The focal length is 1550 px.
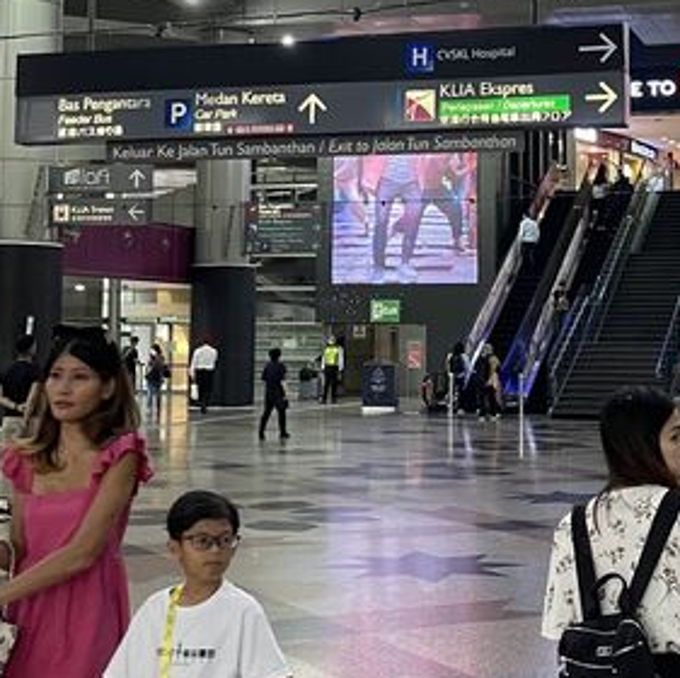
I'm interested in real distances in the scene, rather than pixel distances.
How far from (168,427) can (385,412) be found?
6.58m

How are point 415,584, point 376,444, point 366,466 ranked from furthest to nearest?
point 376,444 > point 366,466 > point 415,584

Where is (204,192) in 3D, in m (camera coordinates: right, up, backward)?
(-2.95, 3.21, -34.12)

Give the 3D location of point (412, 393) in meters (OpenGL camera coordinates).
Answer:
(1.65, -1.22, -35.28)

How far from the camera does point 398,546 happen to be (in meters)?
11.0

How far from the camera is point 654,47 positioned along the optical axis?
3159cm

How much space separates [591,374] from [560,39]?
1440 centimetres

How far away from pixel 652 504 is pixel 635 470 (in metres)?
0.08

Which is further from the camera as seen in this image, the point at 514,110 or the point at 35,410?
the point at 514,110

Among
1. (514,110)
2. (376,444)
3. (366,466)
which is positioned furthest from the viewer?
(376,444)

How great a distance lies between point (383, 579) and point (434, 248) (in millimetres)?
25451

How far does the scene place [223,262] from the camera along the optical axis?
34250 mm

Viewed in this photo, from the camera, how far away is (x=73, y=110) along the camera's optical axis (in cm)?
1515

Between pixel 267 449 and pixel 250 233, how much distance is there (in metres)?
14.2

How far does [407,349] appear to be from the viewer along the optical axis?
35.3 m

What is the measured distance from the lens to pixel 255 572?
966cm

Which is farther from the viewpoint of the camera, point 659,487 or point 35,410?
point 35,410

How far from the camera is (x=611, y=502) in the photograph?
126 inches

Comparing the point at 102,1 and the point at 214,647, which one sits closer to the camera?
the point at 214,647

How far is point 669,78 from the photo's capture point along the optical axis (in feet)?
102

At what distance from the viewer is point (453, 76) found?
13660 millimetres

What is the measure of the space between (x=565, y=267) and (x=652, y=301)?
2456mm

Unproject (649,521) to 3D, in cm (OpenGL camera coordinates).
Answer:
(62, -37, -312)
